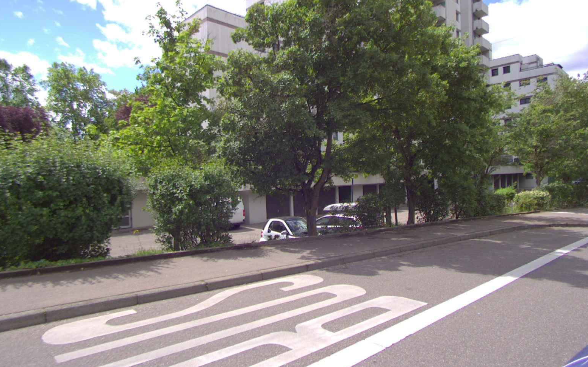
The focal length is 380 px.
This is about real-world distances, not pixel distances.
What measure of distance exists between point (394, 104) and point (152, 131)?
22.6 ft

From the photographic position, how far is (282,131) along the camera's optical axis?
9.47 metres

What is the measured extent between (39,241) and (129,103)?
24.8 feet

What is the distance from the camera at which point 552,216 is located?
16.5 m

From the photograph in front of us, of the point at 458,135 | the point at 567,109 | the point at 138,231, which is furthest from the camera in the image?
the point at 567,109

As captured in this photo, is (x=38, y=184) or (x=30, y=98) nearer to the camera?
(x=38, y=184)

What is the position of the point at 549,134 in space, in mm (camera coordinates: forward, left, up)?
(22181, -14403, 2692)

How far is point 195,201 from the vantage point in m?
7.82

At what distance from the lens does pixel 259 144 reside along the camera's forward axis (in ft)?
29.9

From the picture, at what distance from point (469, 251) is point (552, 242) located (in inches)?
129

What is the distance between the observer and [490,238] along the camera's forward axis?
10727mm

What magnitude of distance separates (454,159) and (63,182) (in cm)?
1404

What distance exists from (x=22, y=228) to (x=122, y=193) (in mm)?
1654

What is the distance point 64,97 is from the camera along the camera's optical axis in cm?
6764

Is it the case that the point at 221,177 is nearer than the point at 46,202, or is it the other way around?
the point at 46,202

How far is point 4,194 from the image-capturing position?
216 inches

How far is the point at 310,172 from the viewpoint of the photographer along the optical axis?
11.3m

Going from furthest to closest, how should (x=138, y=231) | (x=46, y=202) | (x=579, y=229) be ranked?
(x=579, y=229) > (x=138, y=231) > (x=46, y=202)

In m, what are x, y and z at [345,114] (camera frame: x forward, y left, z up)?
(9.43, -1.26, 1.66)

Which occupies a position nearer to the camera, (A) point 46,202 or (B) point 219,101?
(A) point 46,202

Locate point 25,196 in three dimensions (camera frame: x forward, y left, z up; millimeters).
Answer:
(5617, 4185, -194)

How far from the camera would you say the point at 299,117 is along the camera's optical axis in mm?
8063

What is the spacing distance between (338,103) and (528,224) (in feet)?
30.8
